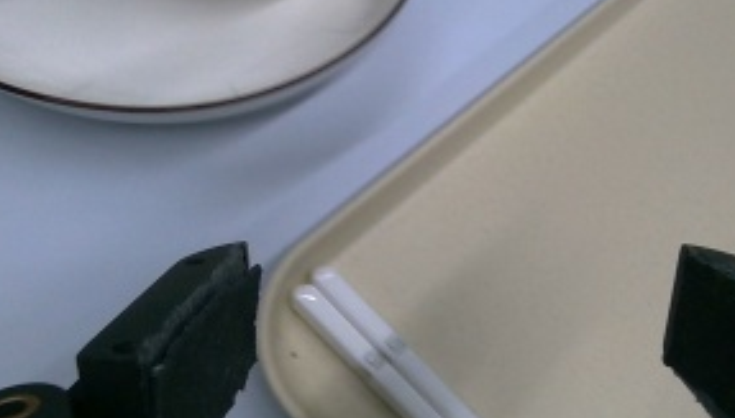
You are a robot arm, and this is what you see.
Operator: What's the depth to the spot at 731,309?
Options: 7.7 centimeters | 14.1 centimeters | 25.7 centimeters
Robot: 7.7 centimeters
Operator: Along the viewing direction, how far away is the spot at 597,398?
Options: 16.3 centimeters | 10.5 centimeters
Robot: 16.3 centimeters
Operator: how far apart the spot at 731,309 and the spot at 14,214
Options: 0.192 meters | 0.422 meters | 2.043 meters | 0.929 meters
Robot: 0.192 meters
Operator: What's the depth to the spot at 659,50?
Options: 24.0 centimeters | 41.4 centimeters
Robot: 24.0 centimeters
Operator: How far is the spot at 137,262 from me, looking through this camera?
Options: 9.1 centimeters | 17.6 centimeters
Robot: 17.6 centimeters
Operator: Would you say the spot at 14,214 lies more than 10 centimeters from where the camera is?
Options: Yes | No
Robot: Yes
